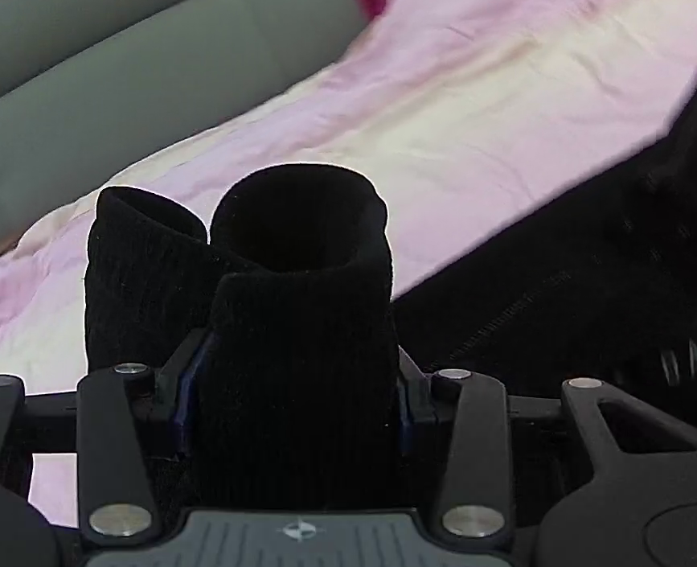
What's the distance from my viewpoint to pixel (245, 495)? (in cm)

About 10.8 centimetres.

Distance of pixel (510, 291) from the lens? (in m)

About 0.367 metres.

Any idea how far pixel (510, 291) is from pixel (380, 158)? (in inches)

About 12.1 inches.

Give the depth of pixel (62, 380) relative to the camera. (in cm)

About 50.1 centimetres.

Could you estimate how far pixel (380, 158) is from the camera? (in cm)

About 63.1 centimetres.

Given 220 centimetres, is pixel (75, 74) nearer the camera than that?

Yep.

